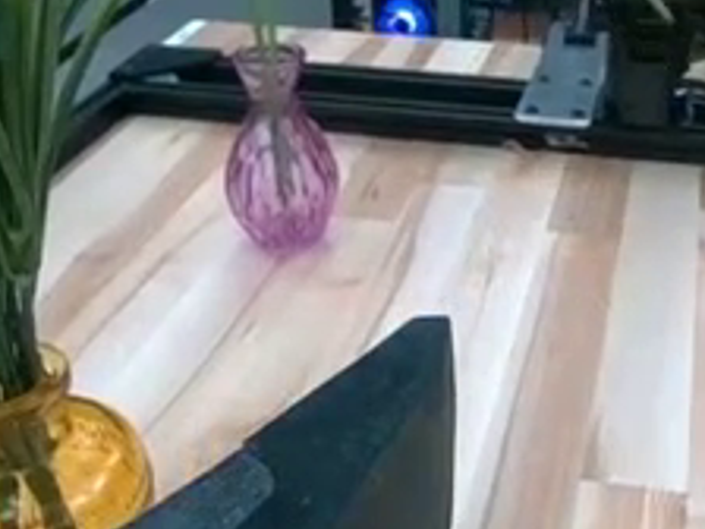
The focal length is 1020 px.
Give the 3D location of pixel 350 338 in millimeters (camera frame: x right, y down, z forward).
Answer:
(1, 36, 519)

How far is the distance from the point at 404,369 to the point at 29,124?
0.169 meters

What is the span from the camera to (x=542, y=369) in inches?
19.05

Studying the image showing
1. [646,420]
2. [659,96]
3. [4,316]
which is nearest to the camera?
[4,316]

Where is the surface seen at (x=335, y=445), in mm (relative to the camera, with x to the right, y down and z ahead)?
(-1, 13, 78)

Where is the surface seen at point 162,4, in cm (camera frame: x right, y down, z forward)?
(-61.6, -86.4, 346.9)

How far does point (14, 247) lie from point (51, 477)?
0.259ft

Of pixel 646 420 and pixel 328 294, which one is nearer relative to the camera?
pixel 646 420

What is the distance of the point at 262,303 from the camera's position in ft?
1.802

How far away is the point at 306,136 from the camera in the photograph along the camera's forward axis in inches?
22.34

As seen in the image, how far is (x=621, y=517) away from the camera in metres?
0.403

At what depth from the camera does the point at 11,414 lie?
29.3 centimetres

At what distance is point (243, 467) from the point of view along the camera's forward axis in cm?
7.5

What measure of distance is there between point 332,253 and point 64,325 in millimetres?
143

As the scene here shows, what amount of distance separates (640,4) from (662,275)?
0.574 ft

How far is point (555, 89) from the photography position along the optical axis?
702 millimetres

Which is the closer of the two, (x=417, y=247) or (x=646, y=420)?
(x=646, y=420)

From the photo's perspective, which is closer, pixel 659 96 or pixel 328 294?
pixel 328 294

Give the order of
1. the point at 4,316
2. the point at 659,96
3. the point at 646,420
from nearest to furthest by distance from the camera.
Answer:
the point at 4,316 → the point at 646,420 → the point at 659,96

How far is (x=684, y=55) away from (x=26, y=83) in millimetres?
496

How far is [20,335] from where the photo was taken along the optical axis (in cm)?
28.5

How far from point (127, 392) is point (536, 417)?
7.43 inches

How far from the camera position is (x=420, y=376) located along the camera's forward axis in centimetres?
9.1
